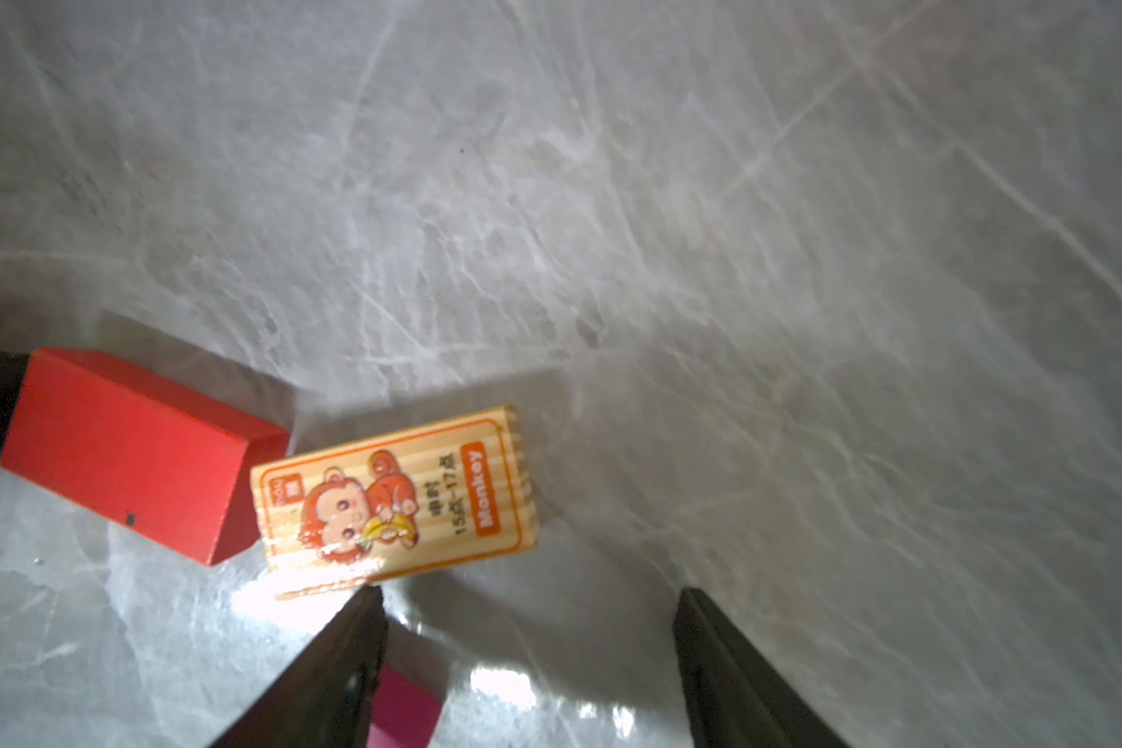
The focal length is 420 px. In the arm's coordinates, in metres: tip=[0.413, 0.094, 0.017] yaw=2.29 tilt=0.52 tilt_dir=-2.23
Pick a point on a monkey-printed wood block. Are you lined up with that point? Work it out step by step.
Monkey-printed wood block: pixel (416, 500)
Spot straight below the gripper: (535, 598)
Error right in the image ~ -0.025 m
Error up in the image ~ 0.025 m
Image right, in the arm's axes = (cos(yaw), sin(yaw)) = (cos(2.29), sin(2.29)) = (-0.659, 0.752)
Image up, in the arm's axes = (-sin(yaw), cos(yaw)) = (-0.752, -0.659)
Move = error right * image right + error up * image up = -0.025 * (-0.659, 0.752) + 0.025 * (-0.752, -0.659) = (-0.002, -0.035) m
New position = tip + move = (0.413, 0.094) + (-0.002, -0.035) = (0.411, 0.059) m
Length of the move = sqrt((-0.002)**2 + (-0.035)**2) = 0.035 m
Lined up (within 0.02 m)? 0.035 >= 0.02, so no
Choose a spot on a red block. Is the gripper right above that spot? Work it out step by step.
Red block: pixel (116, 437)
Spot straight below the gripper: (535, 598)
Error right in the image ~ -0.097 m
Error up in the image ~ 0.035 m
Image right, in the arm's axes = (cos(yaw), sin(yaw)) = (cos(2.29), sin(2.29)) = (-0.659, 0.752)
Image up, in the arm's axes = (-sin(yaw), cos(yaw)) = (-0.752, -0.659)
Move = error right * image right + error up * image up = -0.097 * (-0.659, 0.752) + 0.035 * (-0.752, -0.659) = (0.038, -0.096) m
New position = tip + move = (0.413, 0.094) + (0.038, -0.096) = (0.451, -0.002) m
Length of the move = sqrt(0.038**2 + (-0.096)**2) = 0.103 m
Lined up (within 0.02 m)? 0.103 >= 0.02, so no
